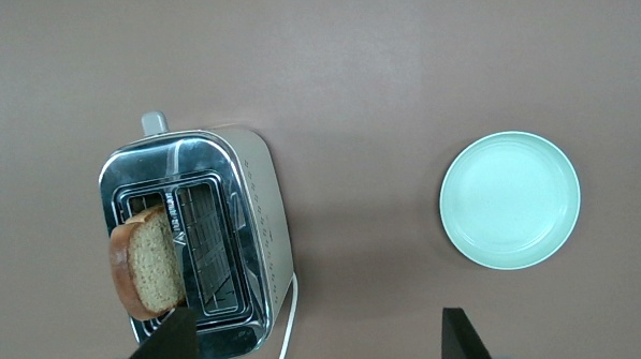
Compared with the jaws, the bread slice near (146,275) is off to the left.
To line the gripper up with the toaster near (213,177), it needs to move thirteen centimetres to the left.
In camera coordinates, the toaster near (213,177) has a depth of forty-two centimetres.
Moving straight along its axis, the tool tip reaches the level of the bread slice near (146,275) after twenty-four centimetres.
